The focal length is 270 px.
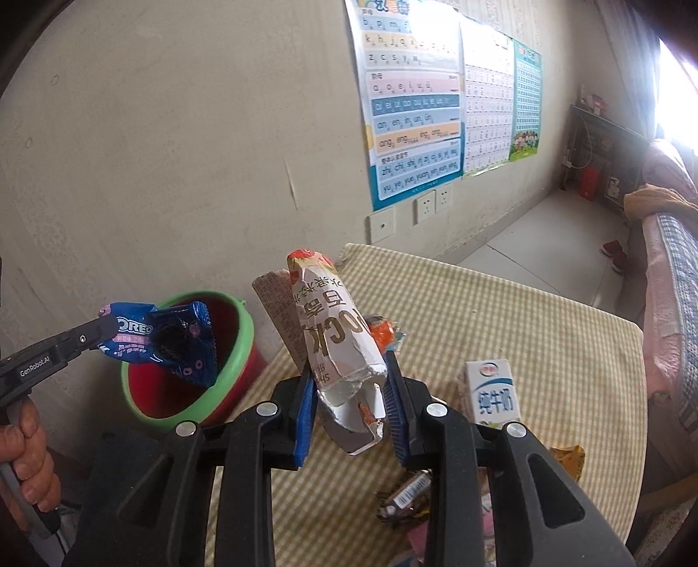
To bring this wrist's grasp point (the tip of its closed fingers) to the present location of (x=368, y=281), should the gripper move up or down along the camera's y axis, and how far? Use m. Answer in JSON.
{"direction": "up", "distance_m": 0.054}

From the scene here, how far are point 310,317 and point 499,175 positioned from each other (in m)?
1.160

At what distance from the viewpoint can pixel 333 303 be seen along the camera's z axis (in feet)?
0.381

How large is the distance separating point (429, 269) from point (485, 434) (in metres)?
0.360

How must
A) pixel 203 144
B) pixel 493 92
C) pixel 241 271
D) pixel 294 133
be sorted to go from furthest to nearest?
1. pixel 493 92
2. pixel 241 271
3. pixel 294 133
4. pixel 203 144

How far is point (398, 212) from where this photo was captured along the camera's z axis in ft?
2.351

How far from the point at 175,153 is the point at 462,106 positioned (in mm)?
765

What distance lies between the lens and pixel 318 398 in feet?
0.330

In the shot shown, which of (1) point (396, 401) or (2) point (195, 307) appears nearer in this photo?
(1) point (396, 401)

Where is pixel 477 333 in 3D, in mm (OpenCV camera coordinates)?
(163, 51, 314)

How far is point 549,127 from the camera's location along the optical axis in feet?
3.280

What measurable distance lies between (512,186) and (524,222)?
0.294 metres

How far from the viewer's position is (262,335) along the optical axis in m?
0.677

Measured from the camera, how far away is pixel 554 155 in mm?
1223

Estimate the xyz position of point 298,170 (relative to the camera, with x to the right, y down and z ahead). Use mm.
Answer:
(-103, -245, 489)

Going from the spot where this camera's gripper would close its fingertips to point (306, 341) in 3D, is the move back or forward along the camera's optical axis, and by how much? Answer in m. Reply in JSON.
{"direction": "back", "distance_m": 0.019}

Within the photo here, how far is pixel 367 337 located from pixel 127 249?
1.619 ft

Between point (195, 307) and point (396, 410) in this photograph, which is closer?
point (396, 410)

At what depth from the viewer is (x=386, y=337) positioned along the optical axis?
0.269 meters

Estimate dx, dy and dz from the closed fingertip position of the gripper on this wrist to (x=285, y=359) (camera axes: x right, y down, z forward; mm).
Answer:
(-82, 47, 197)

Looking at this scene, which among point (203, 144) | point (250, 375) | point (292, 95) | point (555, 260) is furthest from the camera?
point (555, 260)

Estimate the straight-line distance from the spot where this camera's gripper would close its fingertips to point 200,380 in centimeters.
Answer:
11.8

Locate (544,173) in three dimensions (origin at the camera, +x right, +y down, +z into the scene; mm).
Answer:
(1244, -765, 1247)

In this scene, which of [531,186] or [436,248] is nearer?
[436,248]

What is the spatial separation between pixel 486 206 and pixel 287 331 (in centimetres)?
112.8

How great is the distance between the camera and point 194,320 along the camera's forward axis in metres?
0.169

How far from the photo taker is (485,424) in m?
0.201
